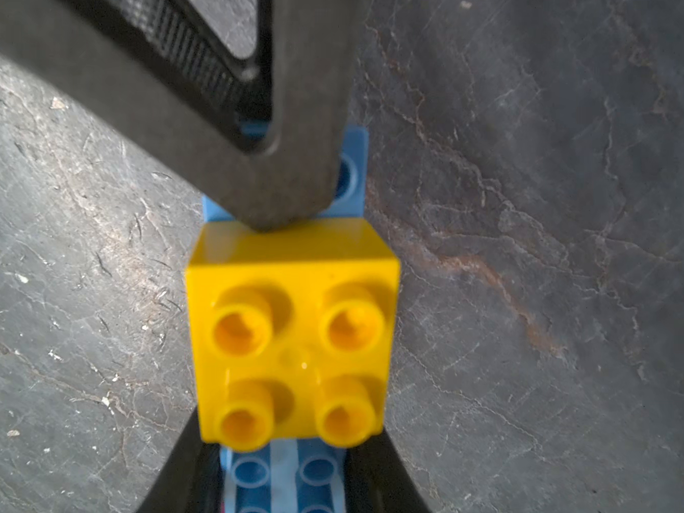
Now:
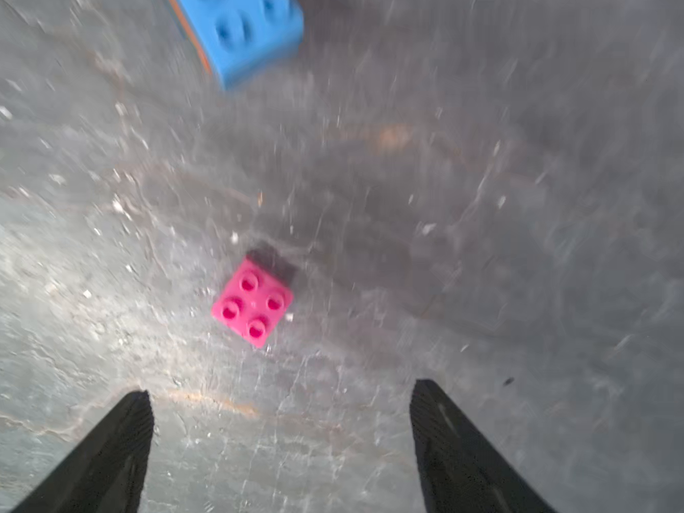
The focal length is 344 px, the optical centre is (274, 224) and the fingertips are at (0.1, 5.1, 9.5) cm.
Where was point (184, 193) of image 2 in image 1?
[173, 417]
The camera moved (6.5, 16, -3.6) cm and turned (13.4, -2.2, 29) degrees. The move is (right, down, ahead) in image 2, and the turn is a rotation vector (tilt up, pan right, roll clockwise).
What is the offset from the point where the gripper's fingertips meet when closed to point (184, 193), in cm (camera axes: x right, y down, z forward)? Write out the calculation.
Same point in image 1: (173, 417)
Lens distortion: small
Corrected for the turn = (173, 417) rotated by (-13.4, 2.2, -29) degrees = (317, 566)
Disparity in y = 566 − 193 = 373 px
Pixels from centre = 566 − 224 = 342 px
Depth = (focal length × move down − pixels from centre × move ahead) ÷ disparity = (344 × 16 − 342 × (-3.6)) ÷ 373 = (5504 − (-1231.2)) ÷ 373 = 6735.2 ÷ 373 = 18.1 cm
Right of the camera = (x − centre x) × depth ÷ focal length = (184 − 274) × 18.1 ÷ 344 = -4.7 cm
Down from the camera = (y − centre y) × depth ÷ focal length = (193 − 224) × 18.1 ÷ 344 = -1.6 cm
From the fingertips = (right, down, depth) − fingertips = (-4.7, -1.6, 18.1) − (0.1, 5.1, 9.5) = (-4.8, -6.7, 8.6) cm
Between the fingers? no
